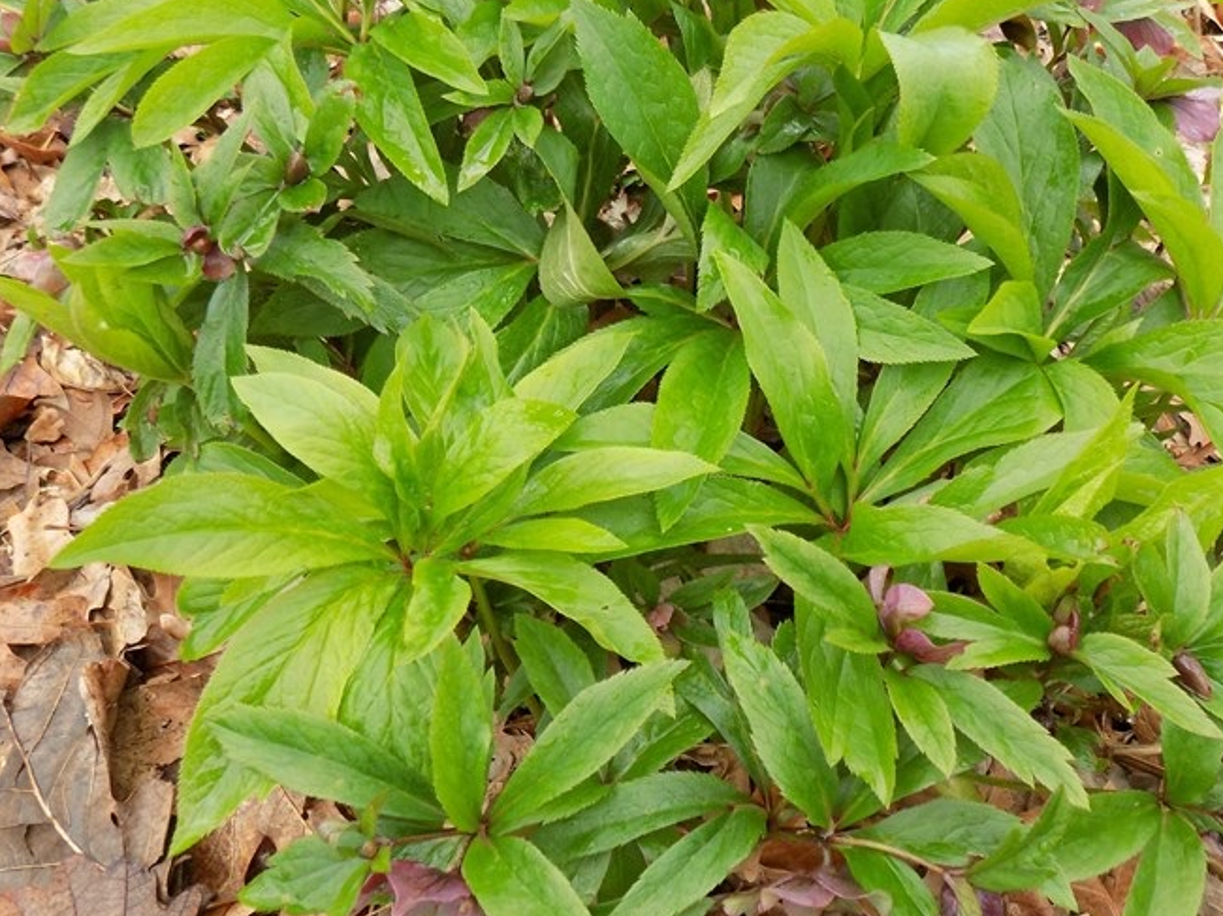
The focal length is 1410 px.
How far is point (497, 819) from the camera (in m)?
0.51
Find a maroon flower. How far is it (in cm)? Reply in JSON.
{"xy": [446, 915], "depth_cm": 50.1}
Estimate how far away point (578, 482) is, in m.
0.52
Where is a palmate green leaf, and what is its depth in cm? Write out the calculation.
Pixel: (226, 531)
Endpoints: (64, 546), (381, 535)
Size in pixels = sqrt((381 - 64)^2 + (546 - 535)^2) = 317 px
Real size ≈ 11.0 cm
Depth = focal length * real size / size in pixels = 1410 * 11.0 / 317 = 48.9 cm
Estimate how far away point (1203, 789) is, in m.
0.55
